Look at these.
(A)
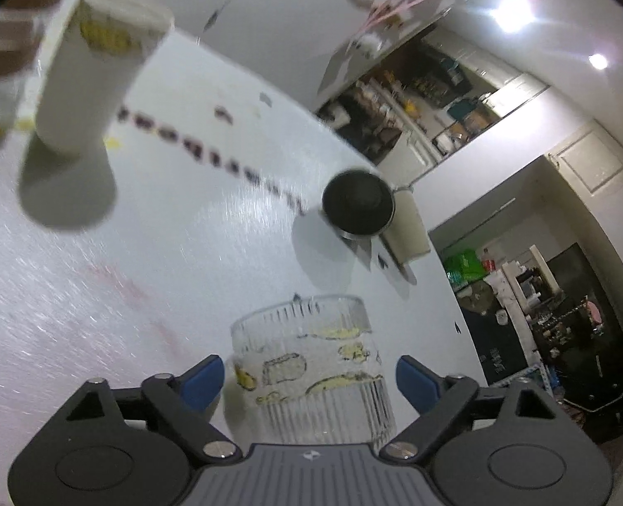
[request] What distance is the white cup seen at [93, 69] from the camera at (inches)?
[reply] approx. 4.2 in
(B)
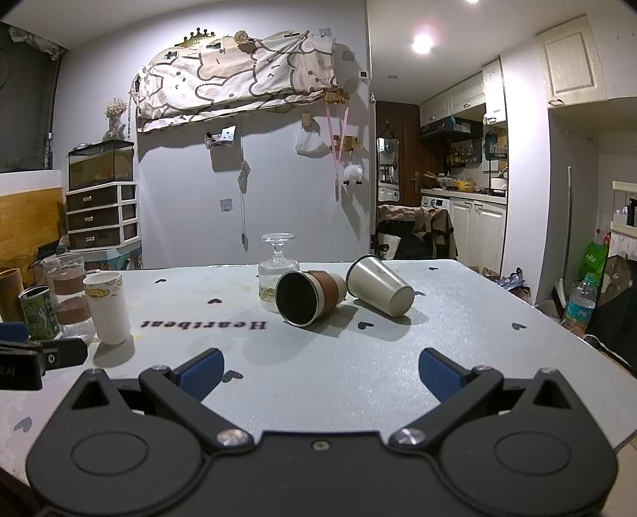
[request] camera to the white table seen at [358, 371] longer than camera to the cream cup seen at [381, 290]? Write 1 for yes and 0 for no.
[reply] 0
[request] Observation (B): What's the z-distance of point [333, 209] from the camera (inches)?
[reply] approx. 53.5 in
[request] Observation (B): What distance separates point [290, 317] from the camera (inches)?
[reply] approx. 17.8 in
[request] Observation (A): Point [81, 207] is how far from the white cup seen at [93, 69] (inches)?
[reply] approx. 3.1 in
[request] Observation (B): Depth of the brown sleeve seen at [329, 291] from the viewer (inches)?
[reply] approx. 17.6 in
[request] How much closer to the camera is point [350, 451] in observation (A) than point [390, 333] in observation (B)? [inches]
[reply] 14.1 in
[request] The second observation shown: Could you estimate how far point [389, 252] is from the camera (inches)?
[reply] approx. 56.6 in
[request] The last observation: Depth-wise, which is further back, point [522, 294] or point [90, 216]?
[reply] point [522, 294]
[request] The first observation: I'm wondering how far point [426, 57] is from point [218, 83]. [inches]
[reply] approx. 124.5 in
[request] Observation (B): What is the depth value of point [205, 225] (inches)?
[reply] approx. 52.8 in
